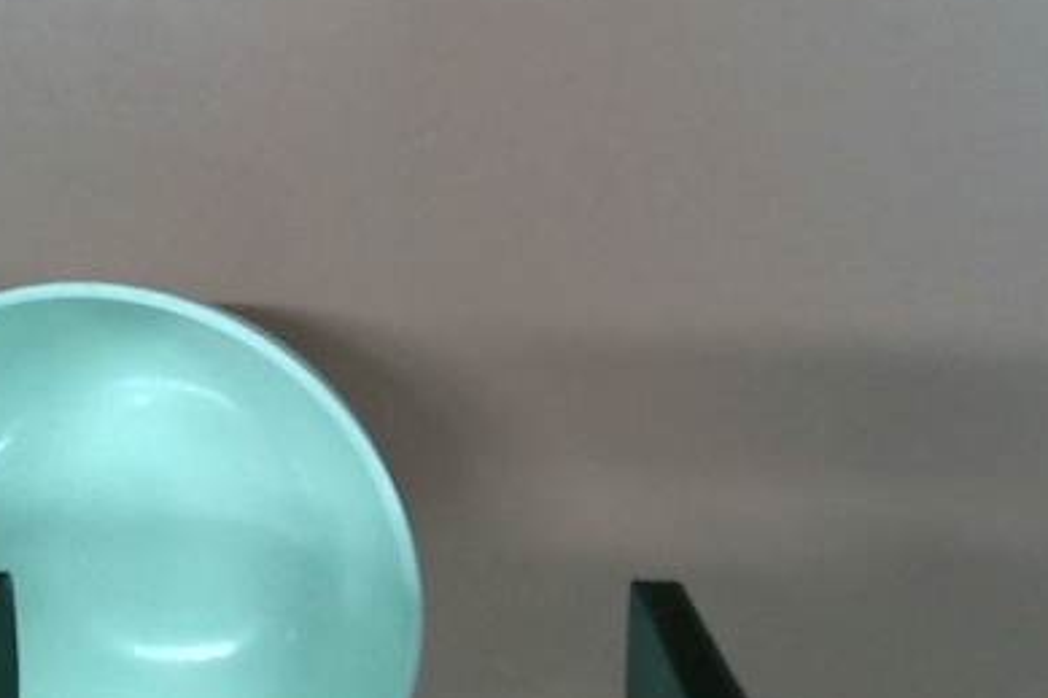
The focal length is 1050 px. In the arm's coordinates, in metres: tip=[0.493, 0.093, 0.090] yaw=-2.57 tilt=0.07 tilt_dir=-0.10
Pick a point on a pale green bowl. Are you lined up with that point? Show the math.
Pale green bowl: pixel (192, 516)
Where the gripper would land: (376, 432)
Gap right in the picture ≈ -0.047 m
Gap up in the picture ≈ -0.021 m
Picture right, in the arm's axes = (cos(yaw), sin(yaw)) = (cos(-2.57), sin(-2.57)) = (-0.841, -0.541)
Picture up, in the arm's axes = (-sin(yaw), cos(yaw)) = (0.541, -0.841)
Move = gap right * picture right + gap up * picture up = -0.047 * (-0.841, -0.541) + (-0.021) * (0.541, -0.841) = (0.028, 0.043) m
Target = tip + move = (0.493, 0.093) + (0.028, 0.043) = (0.521, 0.136) m
Length of the move = sqrt(0.028^2 + 0.043^2) = 0.051 m
Lined up (within 0.02 m)? 0.051 >= 0.02, so no
